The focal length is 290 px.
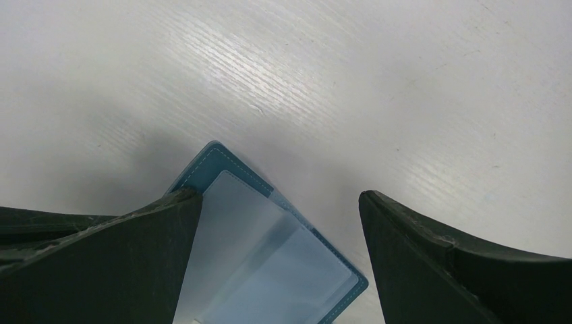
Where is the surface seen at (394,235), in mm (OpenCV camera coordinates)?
(40, 27, 105)

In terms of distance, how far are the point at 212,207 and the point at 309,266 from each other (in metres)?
0.09

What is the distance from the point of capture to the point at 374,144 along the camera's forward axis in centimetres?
19.9

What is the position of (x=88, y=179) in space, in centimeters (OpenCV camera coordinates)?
(-13.0, 1.3, 19.2)

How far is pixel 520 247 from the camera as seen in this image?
8.44 inches

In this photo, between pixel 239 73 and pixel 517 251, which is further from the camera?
pixel 239 73

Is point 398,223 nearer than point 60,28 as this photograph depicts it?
Yes

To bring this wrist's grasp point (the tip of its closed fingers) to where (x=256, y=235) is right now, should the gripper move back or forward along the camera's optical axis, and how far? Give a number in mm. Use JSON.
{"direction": "forward", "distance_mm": 42}

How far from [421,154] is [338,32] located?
3.95 inches

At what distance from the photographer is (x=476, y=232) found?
211mm

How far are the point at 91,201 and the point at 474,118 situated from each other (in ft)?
0.88

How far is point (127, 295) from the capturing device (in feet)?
0.27

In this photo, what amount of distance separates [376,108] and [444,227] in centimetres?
11.7

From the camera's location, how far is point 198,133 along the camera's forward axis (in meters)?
0.19

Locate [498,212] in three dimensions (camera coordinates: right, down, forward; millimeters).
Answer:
(157, 38, 210)

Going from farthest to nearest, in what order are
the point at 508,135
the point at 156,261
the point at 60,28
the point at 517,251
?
the point at 508,135
the point at 60,28
the point at 156,261
the point at 517,251

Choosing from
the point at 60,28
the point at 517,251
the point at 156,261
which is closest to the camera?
the point at 517,251

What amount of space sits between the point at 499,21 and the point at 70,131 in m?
0.29

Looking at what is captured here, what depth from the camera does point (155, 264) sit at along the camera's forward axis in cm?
9.8

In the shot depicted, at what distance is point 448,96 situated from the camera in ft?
0.65

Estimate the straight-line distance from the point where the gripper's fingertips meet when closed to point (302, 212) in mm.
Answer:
58

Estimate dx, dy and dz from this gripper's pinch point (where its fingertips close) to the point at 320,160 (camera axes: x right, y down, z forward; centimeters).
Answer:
(2.7, -1.8, 4.9)

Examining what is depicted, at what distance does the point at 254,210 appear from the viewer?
0.18m

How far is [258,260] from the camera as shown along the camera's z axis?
0.20 metres

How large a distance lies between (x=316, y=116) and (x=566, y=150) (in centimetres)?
18.3

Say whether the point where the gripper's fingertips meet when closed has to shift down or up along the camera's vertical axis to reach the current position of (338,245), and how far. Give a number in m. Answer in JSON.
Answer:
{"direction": "down", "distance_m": 0.042}
